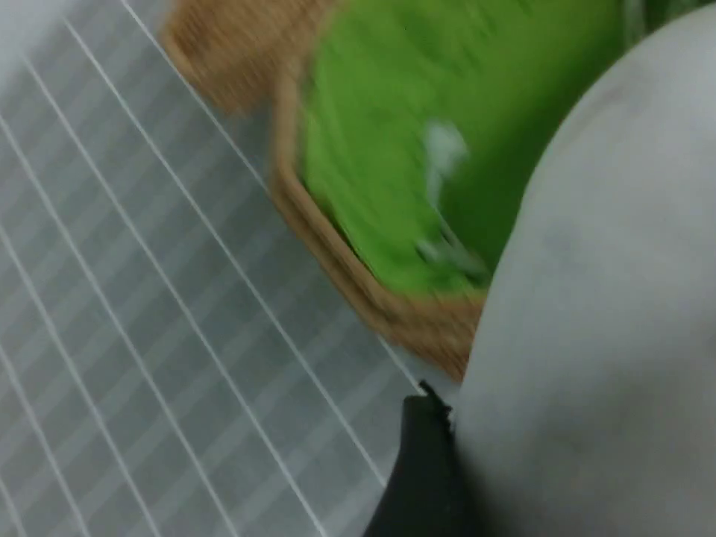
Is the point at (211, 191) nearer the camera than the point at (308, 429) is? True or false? False.
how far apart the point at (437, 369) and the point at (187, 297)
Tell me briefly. The 3D distance between the point at (437, 369) and the point at (187, 297) comes to 19.1 cm.
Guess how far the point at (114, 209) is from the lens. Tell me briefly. The point at (114, 209) has a depth from the camera of 52.2 cm.
